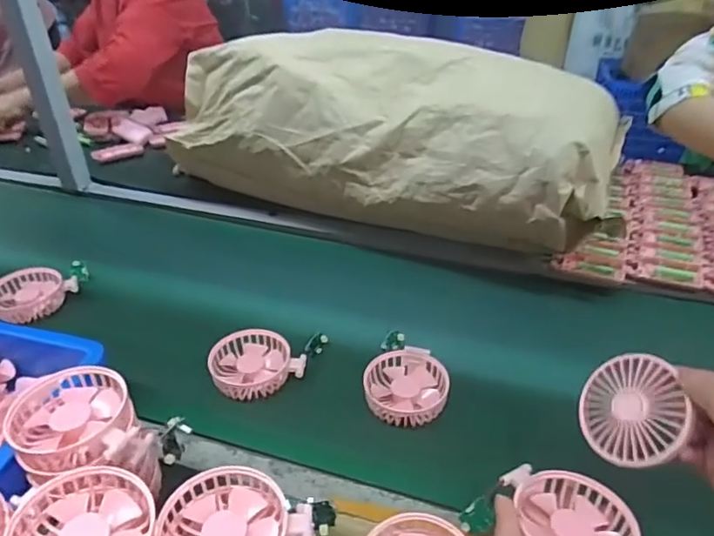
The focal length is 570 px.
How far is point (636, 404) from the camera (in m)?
0.447
